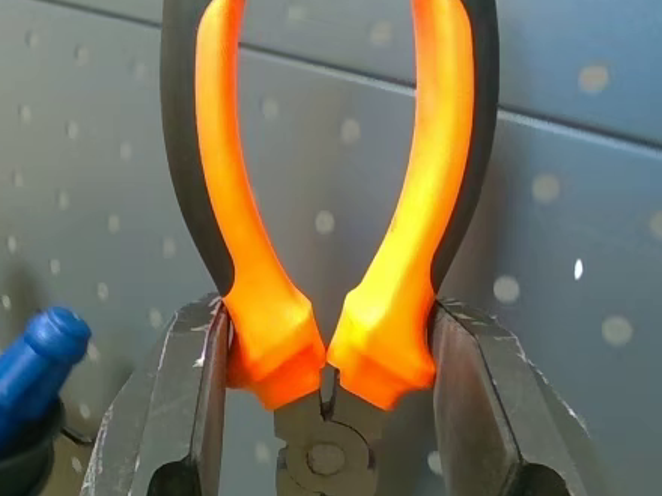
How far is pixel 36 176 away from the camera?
0.211m

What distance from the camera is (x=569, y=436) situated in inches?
3.74

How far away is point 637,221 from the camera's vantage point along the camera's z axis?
12.9 centimetres

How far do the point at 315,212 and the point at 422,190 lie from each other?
4.8 cm

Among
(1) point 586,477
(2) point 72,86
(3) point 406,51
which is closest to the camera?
(1) point 586,477

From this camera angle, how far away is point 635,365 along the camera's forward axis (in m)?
0.131

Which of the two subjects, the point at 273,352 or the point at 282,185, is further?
the point at 282,185

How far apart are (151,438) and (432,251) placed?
2.57 inches

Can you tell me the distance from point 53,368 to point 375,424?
0.291 ft

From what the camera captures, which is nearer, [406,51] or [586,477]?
[586,477]

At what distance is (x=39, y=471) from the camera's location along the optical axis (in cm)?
14.0

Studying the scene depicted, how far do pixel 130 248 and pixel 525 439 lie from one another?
5.60 inches

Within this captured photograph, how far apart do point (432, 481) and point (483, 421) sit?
0.057 metres

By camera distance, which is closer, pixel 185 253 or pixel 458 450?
pixel 458 450

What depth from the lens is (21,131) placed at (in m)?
0.212

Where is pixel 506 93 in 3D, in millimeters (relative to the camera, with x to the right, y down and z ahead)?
(38, -34, 138)

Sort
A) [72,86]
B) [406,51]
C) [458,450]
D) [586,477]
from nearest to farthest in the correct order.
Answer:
[586,477], [458,450], [406,51], [72,86]

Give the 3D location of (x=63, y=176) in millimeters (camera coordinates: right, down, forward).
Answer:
(-94, -25, 204)

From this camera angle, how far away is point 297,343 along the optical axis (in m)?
0.124

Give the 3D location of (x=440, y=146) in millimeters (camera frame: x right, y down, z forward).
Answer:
(20, -19, 116)

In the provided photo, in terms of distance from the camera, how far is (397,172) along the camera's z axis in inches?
5.93

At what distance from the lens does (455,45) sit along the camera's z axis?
112 mm

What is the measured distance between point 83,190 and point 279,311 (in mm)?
113
